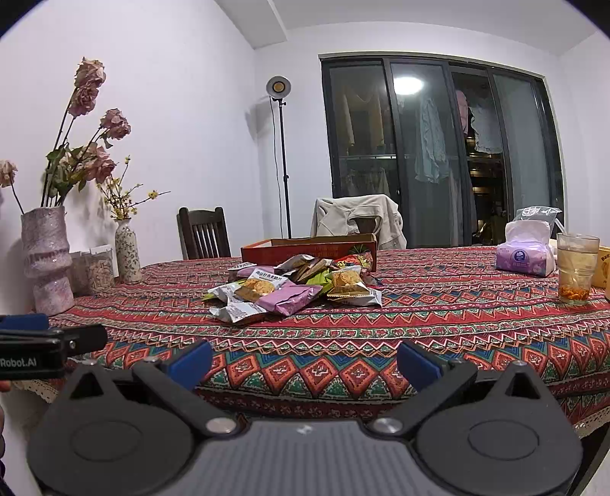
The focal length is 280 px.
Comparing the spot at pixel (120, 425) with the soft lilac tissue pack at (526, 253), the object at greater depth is the soft lilac tissue pack at (526, 253).
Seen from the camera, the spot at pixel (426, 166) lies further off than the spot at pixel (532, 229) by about 1.654 m.
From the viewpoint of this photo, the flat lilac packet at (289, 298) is 0.397 m away.
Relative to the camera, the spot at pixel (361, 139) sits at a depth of 2.155 m.
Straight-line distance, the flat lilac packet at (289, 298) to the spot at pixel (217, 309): 0.104 m.
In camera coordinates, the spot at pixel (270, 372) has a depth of 0.240 m.
